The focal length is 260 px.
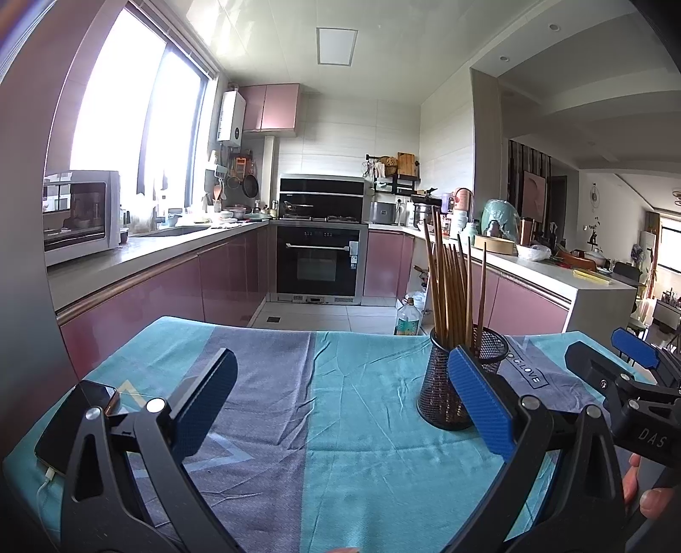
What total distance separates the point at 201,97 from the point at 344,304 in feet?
8.217

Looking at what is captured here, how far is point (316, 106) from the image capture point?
2583mm

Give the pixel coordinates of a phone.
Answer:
(76, 426)

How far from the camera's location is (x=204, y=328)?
0.446m

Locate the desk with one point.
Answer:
(362,468)

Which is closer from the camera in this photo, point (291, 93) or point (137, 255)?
point (137, 255)

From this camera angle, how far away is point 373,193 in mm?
2878

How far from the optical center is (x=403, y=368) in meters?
0.389

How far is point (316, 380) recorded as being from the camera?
34.9 centimetres

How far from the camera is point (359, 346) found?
44.5cm

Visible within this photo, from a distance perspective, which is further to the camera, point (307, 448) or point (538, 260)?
point (538, 260)

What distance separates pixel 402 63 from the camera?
168.4cm

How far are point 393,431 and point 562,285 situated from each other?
749 millimetres

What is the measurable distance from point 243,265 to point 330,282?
111.3 cm

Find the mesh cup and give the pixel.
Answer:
(440, 386)

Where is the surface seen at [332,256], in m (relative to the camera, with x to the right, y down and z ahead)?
(-0.094, -0.179, 2.511)

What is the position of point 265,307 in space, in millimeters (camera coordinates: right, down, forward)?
(-722, 307, 2371)

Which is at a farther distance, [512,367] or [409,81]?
[409,81]

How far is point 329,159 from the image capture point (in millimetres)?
2782

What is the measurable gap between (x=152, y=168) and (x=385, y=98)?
2528mm
